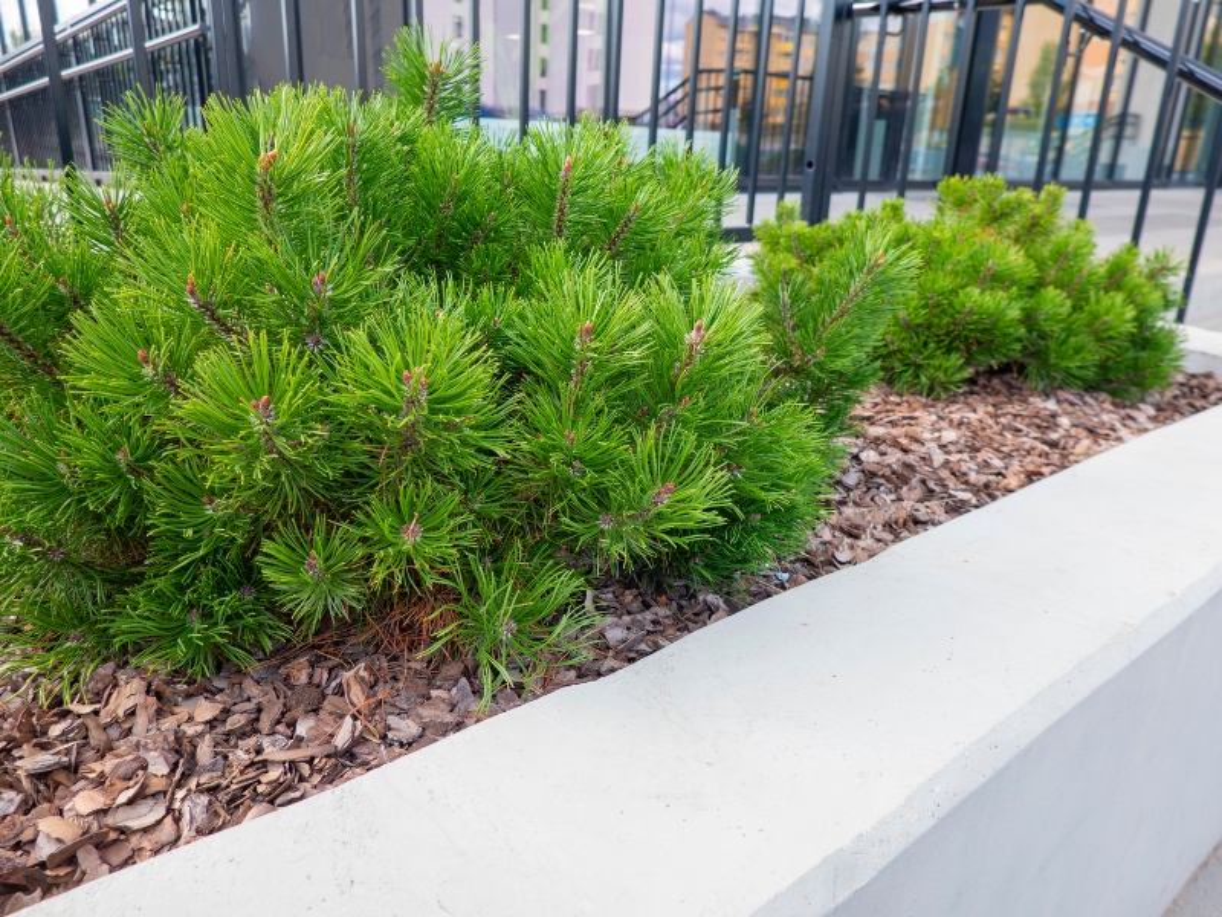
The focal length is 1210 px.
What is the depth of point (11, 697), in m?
1.366
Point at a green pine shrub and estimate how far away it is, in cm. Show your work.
Pixel: (982, 292)
Edge pixels: (759, 265), (1175, 332)
Apparent size = √((1175 - 759)² + (332 - 265)²) = 421 px
Physical size ≈ 80.0 cm
Depth = focal length · physical size / apparent size = 1210 · 80.0 / 421 = 229.9 cm
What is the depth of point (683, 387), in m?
1.345
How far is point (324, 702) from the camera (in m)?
1.388
